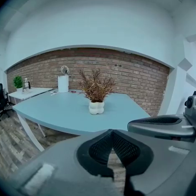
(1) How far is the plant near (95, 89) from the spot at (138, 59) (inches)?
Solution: ~37.7 in.
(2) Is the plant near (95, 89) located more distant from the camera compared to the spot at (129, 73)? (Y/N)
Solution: N.
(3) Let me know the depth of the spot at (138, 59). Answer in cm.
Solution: ~76.9 cm.
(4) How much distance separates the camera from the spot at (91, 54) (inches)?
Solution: ~33.6 in.
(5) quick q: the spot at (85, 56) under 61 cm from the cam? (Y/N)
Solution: N.
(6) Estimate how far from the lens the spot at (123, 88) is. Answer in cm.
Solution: ~93.7 cm.
